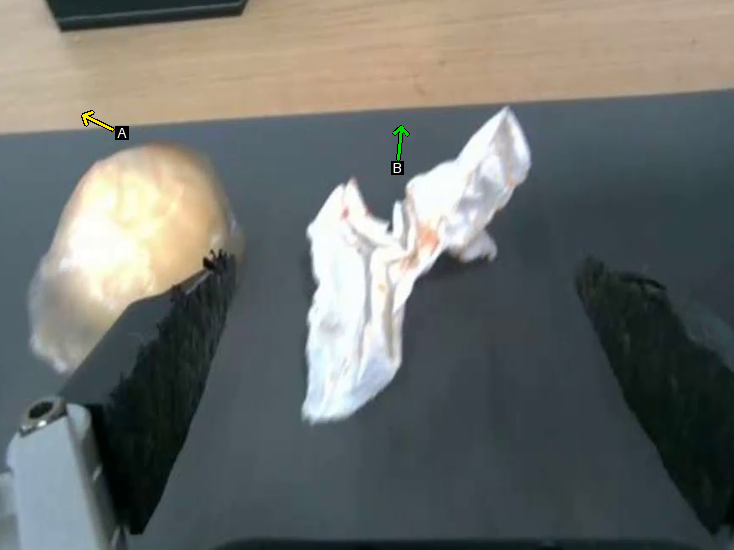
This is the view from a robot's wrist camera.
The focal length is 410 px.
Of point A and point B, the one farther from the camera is point A.
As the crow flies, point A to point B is 26.0 centimetres.
